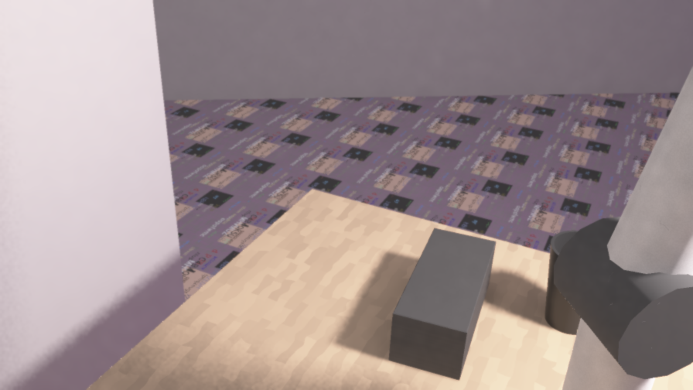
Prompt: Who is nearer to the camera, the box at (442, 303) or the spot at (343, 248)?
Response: the box at (442, 303)

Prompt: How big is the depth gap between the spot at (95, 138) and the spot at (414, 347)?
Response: around 26.5 centimeters

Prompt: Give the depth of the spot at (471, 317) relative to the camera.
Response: around 59.8 centimeters

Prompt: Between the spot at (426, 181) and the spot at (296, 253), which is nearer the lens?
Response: the spot at (296, 253)

